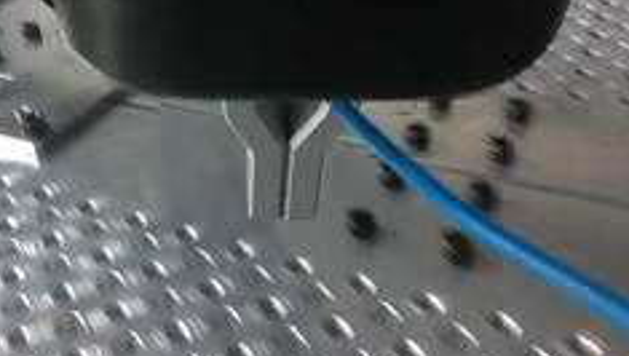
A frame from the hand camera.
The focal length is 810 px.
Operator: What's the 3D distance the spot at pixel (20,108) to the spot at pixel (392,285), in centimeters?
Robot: 18.1 cm
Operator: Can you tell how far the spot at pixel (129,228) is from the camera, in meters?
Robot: 0.268 m
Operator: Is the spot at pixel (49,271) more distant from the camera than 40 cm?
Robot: nope
